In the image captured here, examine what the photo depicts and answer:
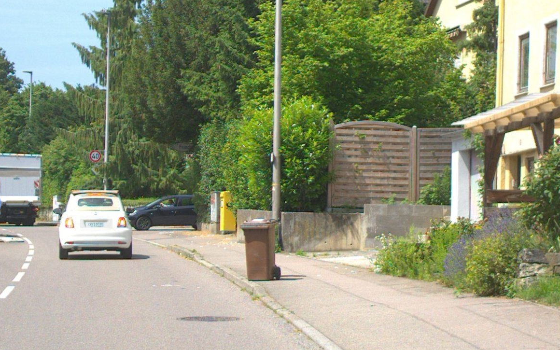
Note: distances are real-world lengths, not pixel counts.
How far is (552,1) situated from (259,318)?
13012 mm

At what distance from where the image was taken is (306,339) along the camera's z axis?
16.8 metres

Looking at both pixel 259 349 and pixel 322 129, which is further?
pixel 322 129

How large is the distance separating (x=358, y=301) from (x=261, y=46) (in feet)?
100

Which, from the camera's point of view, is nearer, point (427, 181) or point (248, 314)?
point (248, 314)

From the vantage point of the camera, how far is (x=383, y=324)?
17299mm

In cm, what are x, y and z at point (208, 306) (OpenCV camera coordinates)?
(-94, 171, 2169)

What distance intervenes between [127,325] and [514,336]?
16.7ft

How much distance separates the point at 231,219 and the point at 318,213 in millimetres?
15470

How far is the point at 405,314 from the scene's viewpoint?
59.9 feet

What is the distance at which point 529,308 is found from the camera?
17.6 m

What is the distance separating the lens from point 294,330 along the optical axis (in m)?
17.9

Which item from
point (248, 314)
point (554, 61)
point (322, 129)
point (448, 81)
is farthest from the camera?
point (448, 81)

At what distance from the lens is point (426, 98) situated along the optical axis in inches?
1637

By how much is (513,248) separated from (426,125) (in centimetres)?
2362

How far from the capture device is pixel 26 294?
23.7 meters

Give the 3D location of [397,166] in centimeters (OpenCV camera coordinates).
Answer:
(261, -19, 3711)

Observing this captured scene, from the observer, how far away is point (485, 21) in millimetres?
56419

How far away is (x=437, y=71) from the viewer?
41409 mm

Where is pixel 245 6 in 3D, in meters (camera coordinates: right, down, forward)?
(-1.11, -5.30, 52.55)

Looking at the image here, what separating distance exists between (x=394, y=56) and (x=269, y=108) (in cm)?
348

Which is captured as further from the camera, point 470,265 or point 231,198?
point 231,198

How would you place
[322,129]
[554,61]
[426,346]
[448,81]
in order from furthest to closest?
[448,81], [322,129], [554,61], [426,346]
